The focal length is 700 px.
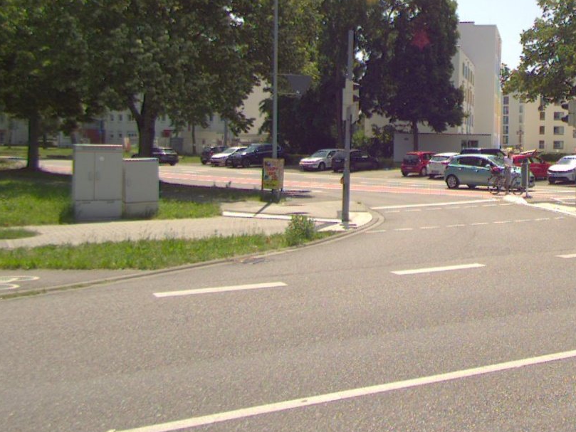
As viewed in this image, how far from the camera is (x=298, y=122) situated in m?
71.0

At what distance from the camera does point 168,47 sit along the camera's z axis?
73.5 ft

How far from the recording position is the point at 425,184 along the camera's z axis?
28.6 meters

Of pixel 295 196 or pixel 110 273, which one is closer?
pixel 110 273

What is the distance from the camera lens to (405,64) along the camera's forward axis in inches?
2414

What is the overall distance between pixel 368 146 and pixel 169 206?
5547 cm

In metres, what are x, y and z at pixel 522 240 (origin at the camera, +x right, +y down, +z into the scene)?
(3.97, 0.43, 11.51)

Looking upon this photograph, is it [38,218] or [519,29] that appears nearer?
[38,218]

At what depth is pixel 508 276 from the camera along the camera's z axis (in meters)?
8.23

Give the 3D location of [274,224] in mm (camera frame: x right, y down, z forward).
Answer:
(-232, 158, 14677)

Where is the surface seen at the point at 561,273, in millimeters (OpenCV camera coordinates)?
(3384, 717, 8354)

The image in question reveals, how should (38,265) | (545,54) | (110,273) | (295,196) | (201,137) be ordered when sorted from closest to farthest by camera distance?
1. (110,273)
2. (38,265)
3. (295,196)
4. (545,54)
5. (201,137)

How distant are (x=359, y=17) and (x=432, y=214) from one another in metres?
44.7

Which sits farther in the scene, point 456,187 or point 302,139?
point 302,139

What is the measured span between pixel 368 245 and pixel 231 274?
3133 millimetres

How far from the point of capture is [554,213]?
16526mm

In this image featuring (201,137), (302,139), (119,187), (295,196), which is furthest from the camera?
(201,137)

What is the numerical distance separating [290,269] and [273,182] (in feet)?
41.9

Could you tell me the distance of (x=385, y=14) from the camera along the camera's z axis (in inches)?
2378

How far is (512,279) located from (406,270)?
4.37ft

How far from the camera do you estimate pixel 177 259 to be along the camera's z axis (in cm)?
1019

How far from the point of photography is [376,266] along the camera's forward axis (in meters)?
9.10

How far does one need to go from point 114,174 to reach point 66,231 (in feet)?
12.2
